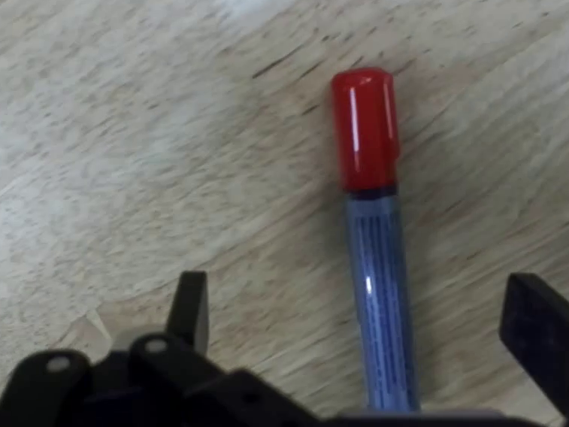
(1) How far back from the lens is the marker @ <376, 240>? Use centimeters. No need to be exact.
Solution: 18 cm from the camera.
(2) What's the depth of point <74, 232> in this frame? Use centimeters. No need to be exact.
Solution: It's about 20 cm away.
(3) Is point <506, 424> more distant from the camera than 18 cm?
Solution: no
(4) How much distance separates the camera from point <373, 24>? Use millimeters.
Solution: I'd say 177 mm.
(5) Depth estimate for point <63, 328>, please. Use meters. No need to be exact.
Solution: The depth is 0.21 m.
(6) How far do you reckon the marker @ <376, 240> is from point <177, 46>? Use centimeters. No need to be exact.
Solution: Around 9 cm.
